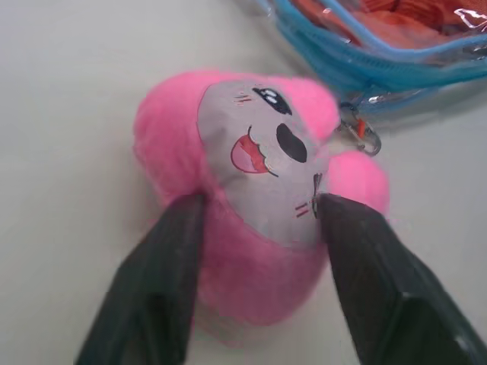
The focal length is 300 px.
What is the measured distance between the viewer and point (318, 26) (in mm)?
157

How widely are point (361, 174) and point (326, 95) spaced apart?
0.145ft

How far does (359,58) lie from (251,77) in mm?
65

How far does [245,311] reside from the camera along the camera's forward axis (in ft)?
0.308

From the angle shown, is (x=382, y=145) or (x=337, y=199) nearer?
(x=337, y=199)

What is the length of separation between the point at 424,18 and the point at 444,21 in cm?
1.1

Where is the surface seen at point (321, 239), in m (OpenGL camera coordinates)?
(0.025, -0.018, -0.095)

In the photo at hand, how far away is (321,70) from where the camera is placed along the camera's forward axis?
0.537 feet

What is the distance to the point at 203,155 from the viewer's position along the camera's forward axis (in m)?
0.094

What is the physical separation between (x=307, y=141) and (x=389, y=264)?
5.6 cm

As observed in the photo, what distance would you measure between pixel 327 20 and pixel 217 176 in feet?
0.375

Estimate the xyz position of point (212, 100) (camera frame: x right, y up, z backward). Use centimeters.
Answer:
(-1.1, 2.8, -10.1)

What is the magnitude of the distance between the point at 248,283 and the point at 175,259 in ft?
0.101

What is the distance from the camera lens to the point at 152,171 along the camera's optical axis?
10.7 centimetres

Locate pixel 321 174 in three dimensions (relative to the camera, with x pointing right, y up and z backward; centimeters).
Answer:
(2.7, 0.4, -10.6)

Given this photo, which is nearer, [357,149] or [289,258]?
[289,258]

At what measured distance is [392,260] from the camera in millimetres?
64

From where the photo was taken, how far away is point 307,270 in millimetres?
93

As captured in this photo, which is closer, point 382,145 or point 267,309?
point 267,309

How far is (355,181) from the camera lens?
0.121 meters

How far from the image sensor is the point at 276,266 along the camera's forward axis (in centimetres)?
8.8
